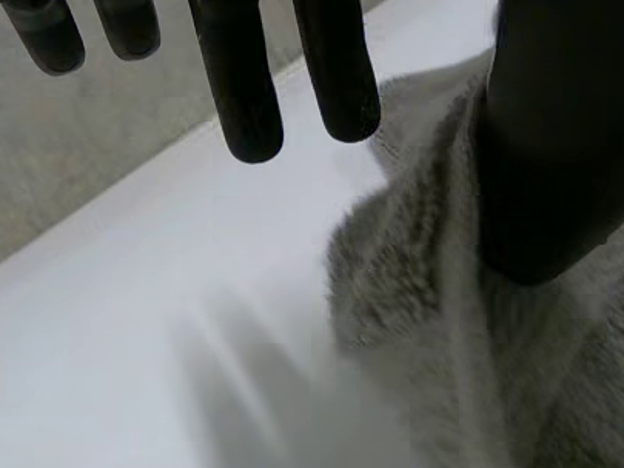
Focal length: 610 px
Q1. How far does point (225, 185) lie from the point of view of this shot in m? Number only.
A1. 0.482

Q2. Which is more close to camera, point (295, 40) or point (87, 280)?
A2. point (87, 280)

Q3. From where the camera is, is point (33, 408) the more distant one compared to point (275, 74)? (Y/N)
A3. N

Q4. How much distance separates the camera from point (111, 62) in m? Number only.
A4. 0.634

